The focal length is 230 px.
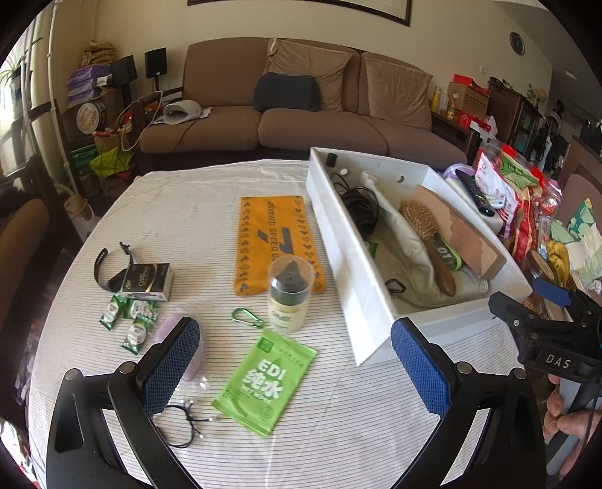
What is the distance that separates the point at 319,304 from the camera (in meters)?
0.313

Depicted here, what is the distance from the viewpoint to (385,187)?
1.645 ft

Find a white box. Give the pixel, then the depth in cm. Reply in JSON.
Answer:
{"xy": [354, 263], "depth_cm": 25.2}

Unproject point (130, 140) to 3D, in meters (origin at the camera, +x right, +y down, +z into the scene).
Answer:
(-0.877, -0.578, 0.896)

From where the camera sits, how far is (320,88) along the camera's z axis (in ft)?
3.829

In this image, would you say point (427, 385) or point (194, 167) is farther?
point (194, 167)

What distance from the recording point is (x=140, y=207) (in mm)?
436

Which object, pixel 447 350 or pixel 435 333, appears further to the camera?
pixel 447 350

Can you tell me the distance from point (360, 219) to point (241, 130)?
0.831 m

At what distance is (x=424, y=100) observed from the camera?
4.088 ft

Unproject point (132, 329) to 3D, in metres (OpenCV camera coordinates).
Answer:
(-0.221, 0.108, 0.244)

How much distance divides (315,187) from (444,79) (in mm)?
2151

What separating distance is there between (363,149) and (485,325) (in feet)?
3.151

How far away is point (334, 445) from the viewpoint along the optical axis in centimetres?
18.1

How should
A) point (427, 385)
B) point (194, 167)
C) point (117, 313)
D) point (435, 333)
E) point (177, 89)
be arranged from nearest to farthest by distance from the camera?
point (427, 385), point (435, 333), point (117, 313), point (194, 167), point (177, 89)

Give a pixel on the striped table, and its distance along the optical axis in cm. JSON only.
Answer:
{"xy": [338, 432], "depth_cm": 19.2}

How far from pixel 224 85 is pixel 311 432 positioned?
1673mm

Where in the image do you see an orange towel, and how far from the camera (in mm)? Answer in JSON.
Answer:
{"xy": [271, 241], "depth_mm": 381}

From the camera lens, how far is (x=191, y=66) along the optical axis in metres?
1.085

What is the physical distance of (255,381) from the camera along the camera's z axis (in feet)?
0.749
